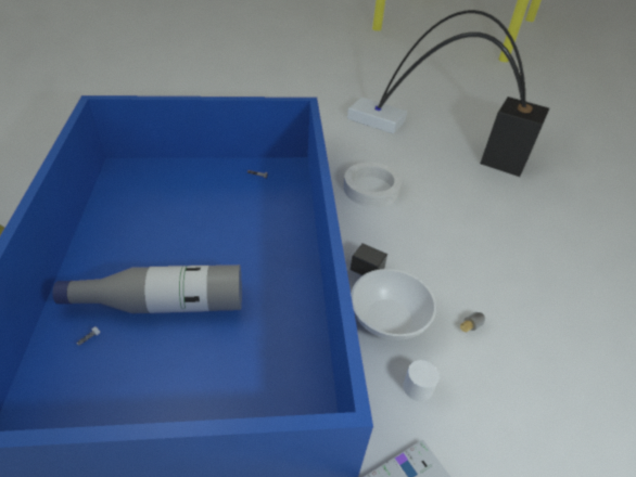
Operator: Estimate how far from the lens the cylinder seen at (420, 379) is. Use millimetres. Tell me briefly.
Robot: Looks like 539 millimetres.
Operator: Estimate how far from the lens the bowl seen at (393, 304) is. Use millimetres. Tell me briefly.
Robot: Looks like 656 millimetres.
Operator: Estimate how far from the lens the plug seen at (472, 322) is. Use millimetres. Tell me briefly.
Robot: Looks like 624 millimetres.
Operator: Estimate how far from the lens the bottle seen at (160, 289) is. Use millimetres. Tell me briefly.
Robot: Looks like 587 millimetres.
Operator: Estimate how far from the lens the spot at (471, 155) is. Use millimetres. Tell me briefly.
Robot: Looks like 949 millimetres.
